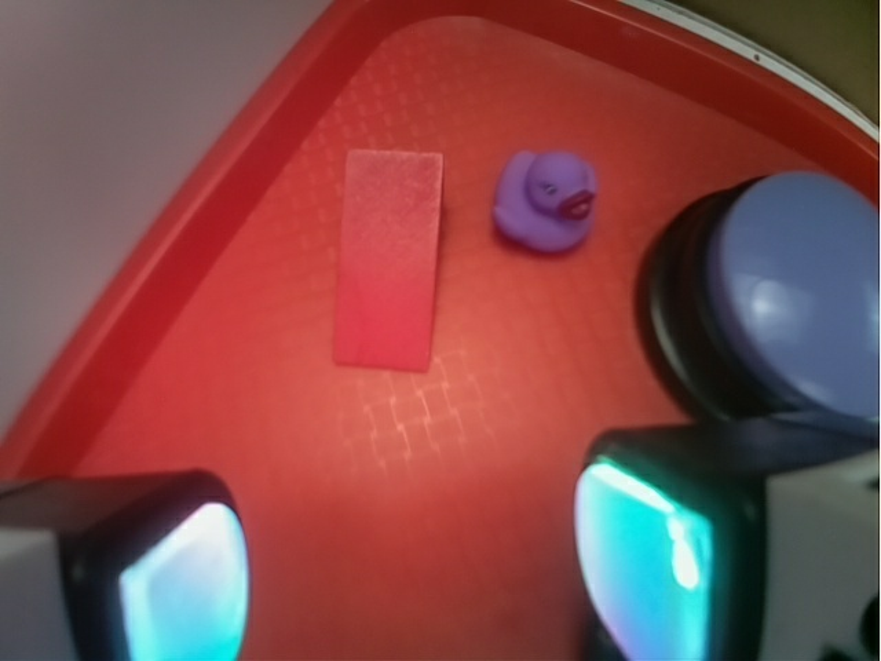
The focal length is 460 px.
Exchanging the blue-purple button near (793, 247) with the purple duck, does the blue-purple button near (793, 247) travel toward the image's left or right side?

Left.

Which sideways nudge to the blue-purple button near (793, 247) is the risky one with the purple duck nearby, right or left from the camera's view?

Left.

